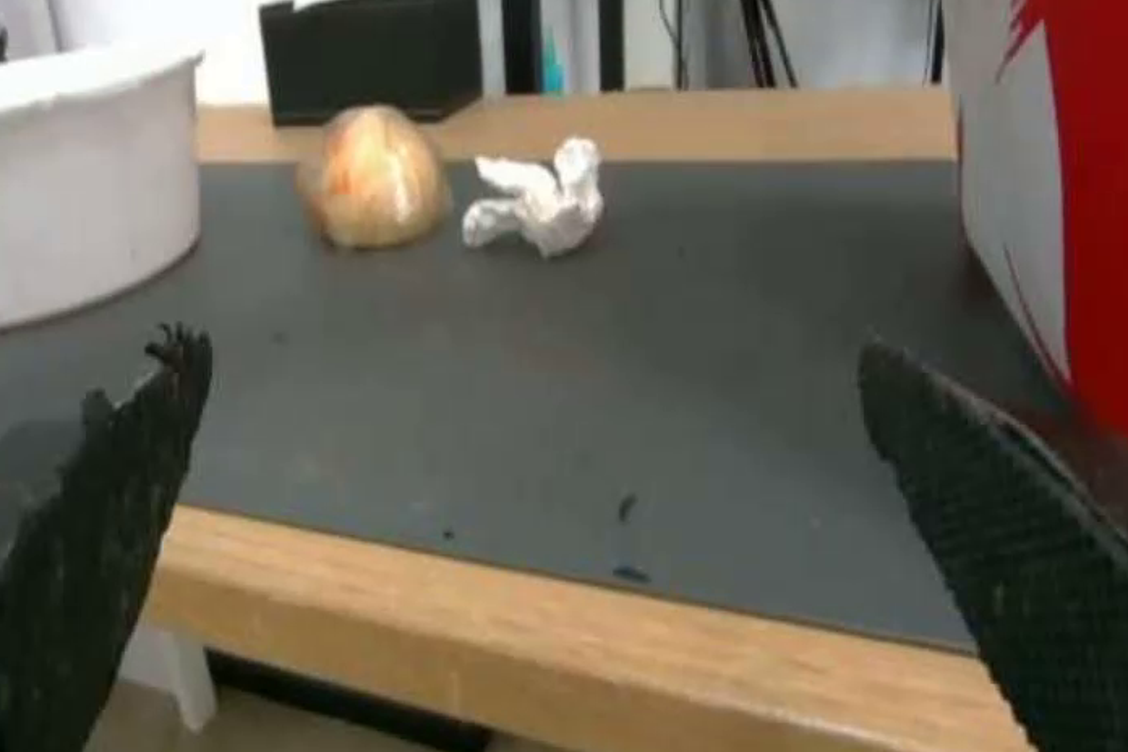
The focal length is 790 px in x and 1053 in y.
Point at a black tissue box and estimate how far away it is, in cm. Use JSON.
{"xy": [402, 46], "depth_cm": 82.3}
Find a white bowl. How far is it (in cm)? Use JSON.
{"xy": [2, 195], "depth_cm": 40.2}
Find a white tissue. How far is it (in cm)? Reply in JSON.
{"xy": [548, 208], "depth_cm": 42.8}
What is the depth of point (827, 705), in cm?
19.8
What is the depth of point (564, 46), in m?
1.391
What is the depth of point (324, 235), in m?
0.495
